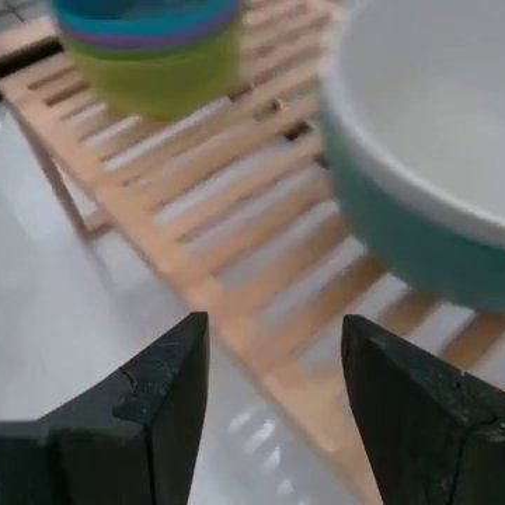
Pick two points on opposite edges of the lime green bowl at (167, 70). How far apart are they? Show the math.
Real size ≈ 9.3 cm
Edge pixels: (88, 81), (237, 66)
Size in the image = √((237 - 88)² + (81 - 66)²) = 150 px
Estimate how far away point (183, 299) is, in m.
0.220
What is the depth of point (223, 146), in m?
0.270
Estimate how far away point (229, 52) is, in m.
0.273
